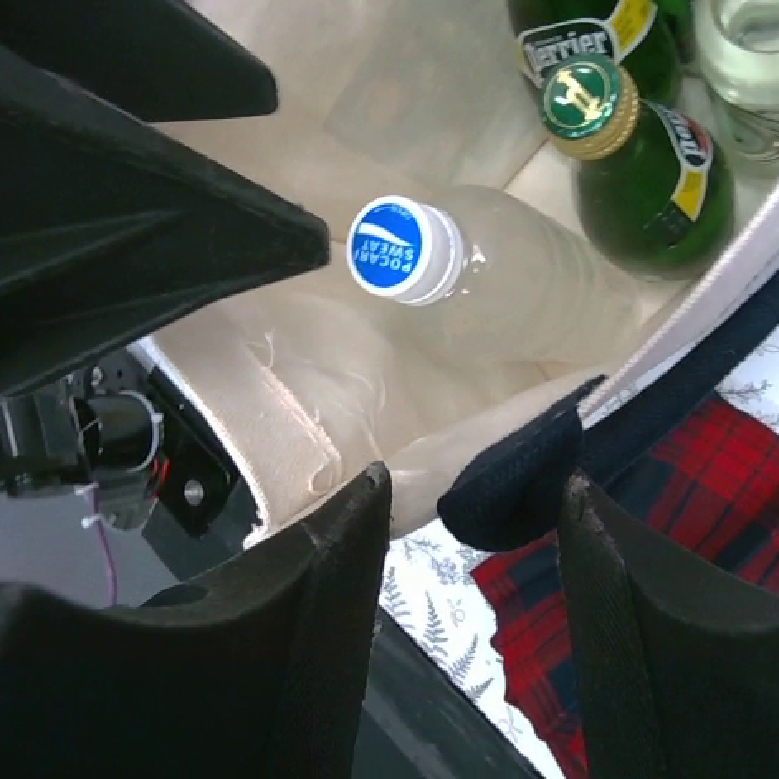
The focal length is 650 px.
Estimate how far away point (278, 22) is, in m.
0.218
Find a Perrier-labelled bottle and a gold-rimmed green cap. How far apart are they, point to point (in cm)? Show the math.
Perrier-labelled bottle: at (654, 186), depth: about 22.9 cm
Gold-rimmed green cap: at (592, 103), depth: about 18.3 cm
Difference in the image plane: about 3.1 cm
Depth difference = 22.9 - 18.3 = 4.6 cm
Distance = sqrt(difference in the image plane^2 + depth difference^2) = sqrt(3.1^2 + 4.6^2) = 5.5 cm
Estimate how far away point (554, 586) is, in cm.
35.6
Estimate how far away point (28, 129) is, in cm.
9.9
